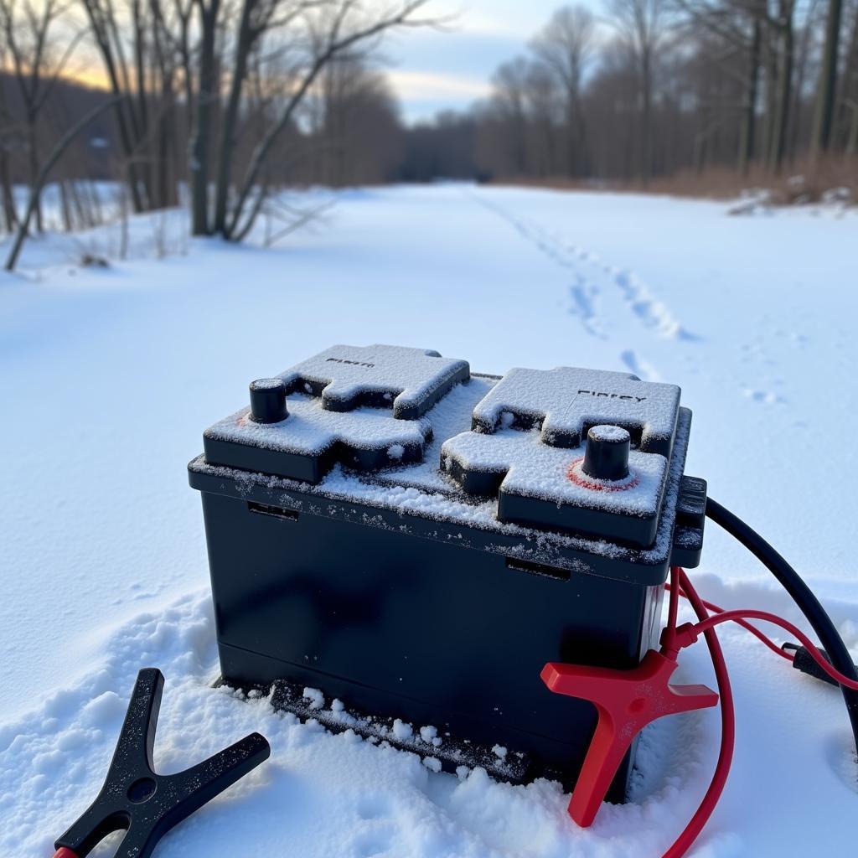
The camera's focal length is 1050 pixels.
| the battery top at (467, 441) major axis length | 26 centimetres. |
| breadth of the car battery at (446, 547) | 27 centimetres. |
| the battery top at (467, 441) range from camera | 57 centimetres. |
